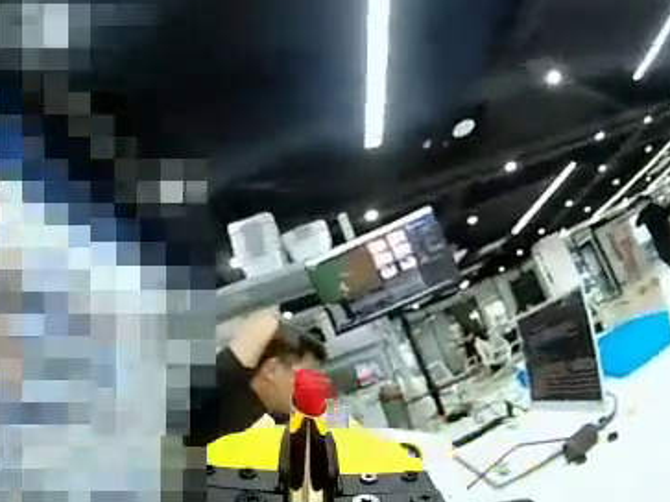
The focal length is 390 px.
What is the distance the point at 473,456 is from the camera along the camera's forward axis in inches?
29.18

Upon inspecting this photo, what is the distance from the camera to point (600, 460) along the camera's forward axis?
394 millimetres

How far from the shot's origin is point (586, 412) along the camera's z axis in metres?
0.591

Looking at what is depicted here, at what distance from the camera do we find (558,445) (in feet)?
1.756

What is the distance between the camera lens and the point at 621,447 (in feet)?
1.258

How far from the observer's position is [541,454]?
0.544 metres

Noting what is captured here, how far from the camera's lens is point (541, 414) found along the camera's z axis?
2.460ft

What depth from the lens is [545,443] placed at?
57.9 centimetres
